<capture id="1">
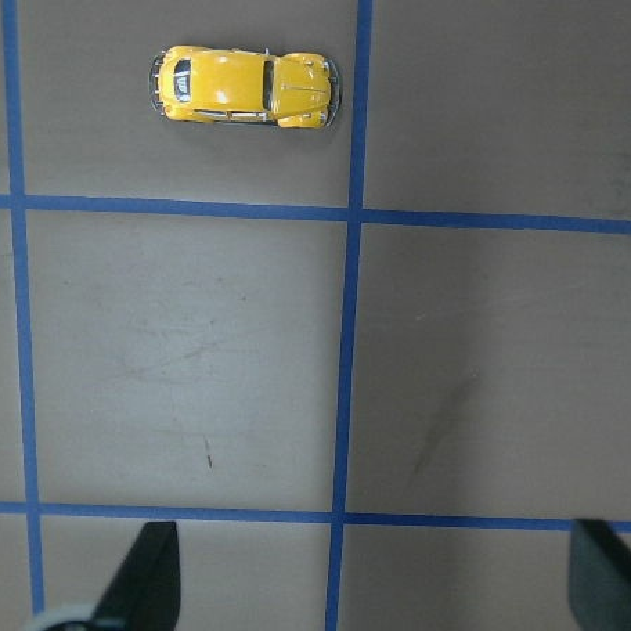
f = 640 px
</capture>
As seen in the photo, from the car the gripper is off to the right.
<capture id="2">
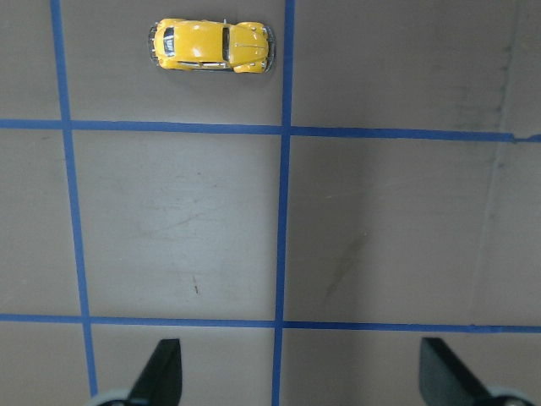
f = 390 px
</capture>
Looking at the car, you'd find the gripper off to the right in this shot.
